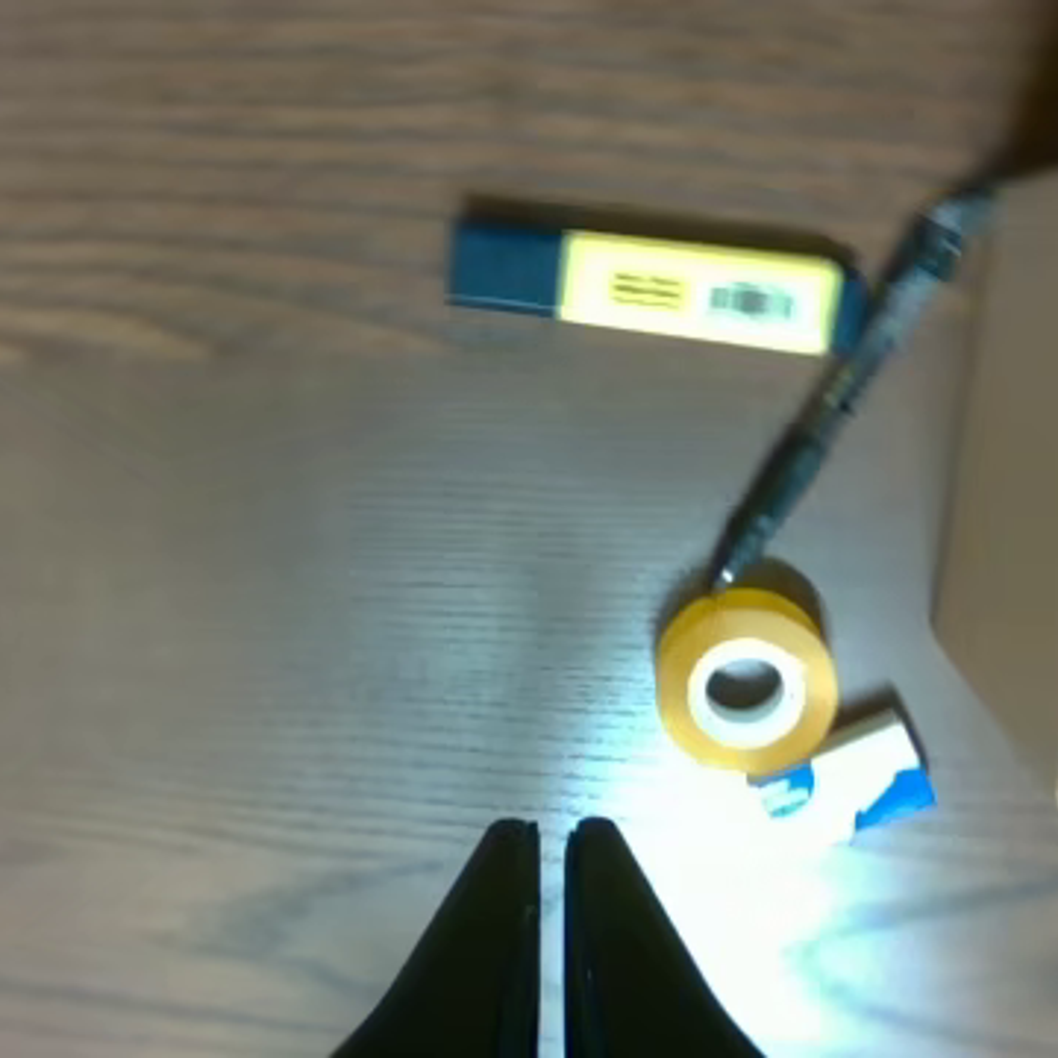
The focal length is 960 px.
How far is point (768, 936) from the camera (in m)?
0.336
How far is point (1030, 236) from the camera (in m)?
0.240
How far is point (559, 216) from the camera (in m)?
0.275
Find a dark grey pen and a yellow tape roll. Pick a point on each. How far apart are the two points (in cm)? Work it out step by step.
Dark grey pen: at (927, 260), depth ~ 26.5 cm
Yellow tape roll: at (736, 627), depth ~ 28.6 cm
Offset in the image plane ~ 11.5 cm
Depth offset = 28.6 - 26.5 = 2.1 cm
Straight-line distance = sqrt(offset in the image plane**2 + depth offset**2) = sqrt(11.5**2 + 2.1**2) = 11.7 cm
